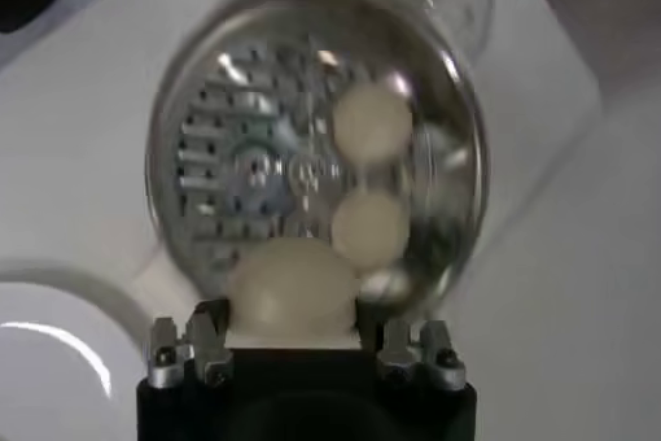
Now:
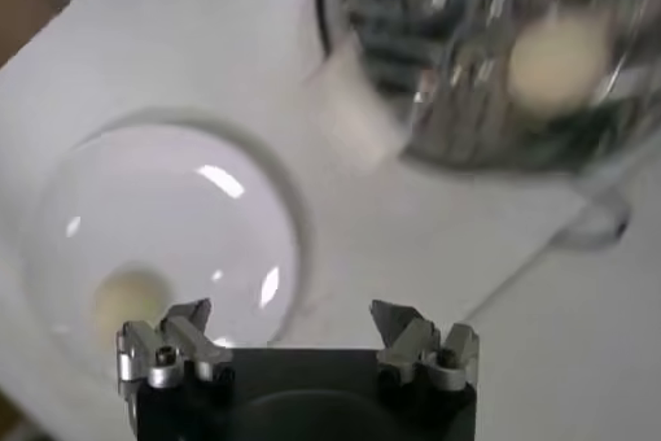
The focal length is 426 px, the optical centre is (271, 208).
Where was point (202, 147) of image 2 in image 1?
[46, 303]
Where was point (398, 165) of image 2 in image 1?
hidden
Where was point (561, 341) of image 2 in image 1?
out of view
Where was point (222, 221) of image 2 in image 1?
[66, 377]
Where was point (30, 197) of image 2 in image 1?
out of view
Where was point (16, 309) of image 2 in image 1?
out of view
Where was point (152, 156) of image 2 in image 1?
out of view
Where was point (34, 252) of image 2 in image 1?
out of view
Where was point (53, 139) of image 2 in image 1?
out of view
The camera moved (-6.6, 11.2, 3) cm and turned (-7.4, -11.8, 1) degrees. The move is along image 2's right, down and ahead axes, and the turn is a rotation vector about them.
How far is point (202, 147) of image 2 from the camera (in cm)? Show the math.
Same point in image 1: (46, 303)
Lens distortion: small
Without the rotation = (46, 303) rotated by (7.4, 11.8, -1) degrees = (153, 244)
Parallax in y = 244 - 147 = 97 px
Pixels from centre = 244 - 208 = 36 px
Depth = (focal length * move down - pixels from centre * move ahead) / parallax = (426 * 11.2 - 36 * 3) / 97 = (4771.2 - 108) / 97 = 4663.2 / 97 = 48.1 cm
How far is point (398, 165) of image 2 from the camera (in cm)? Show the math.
Same point in image 1: hidden, so can't triangulate
Depth ≈ 51.4 cm
